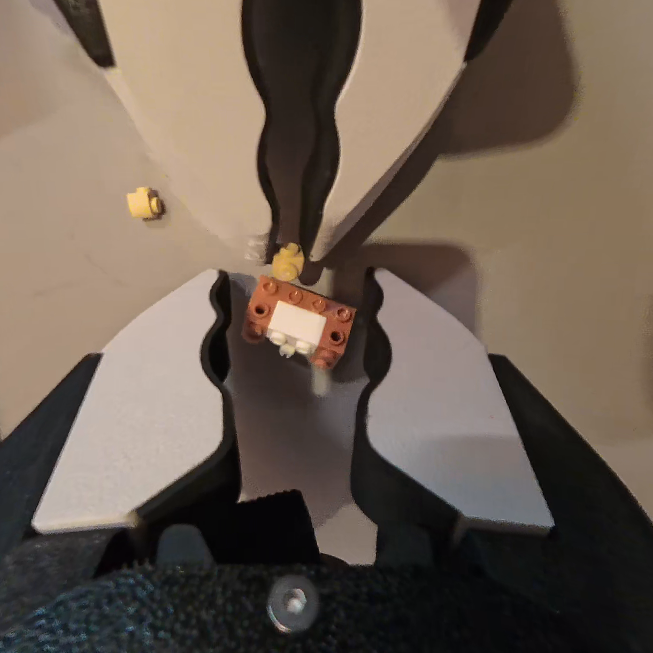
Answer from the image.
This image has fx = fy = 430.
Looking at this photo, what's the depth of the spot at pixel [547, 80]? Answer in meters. 0.133 meters
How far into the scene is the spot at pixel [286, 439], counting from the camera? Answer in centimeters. 16.0 centimeters
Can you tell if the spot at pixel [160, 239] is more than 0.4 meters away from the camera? No
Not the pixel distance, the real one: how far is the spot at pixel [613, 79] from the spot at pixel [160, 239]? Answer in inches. 5.9 inches
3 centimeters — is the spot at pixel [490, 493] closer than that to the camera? No
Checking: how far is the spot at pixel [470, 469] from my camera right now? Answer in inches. 2.8 inches
